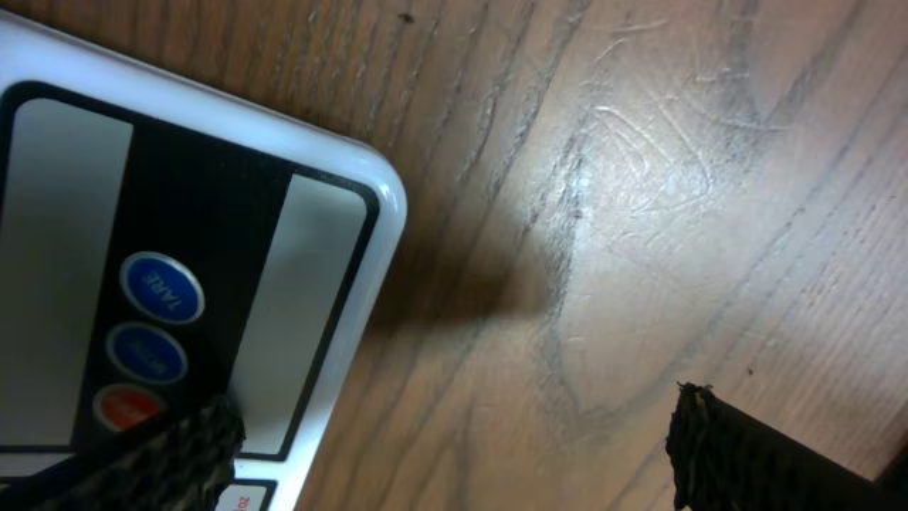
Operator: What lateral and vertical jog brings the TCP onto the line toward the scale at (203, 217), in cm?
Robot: left: 4.1 / up: 4.4
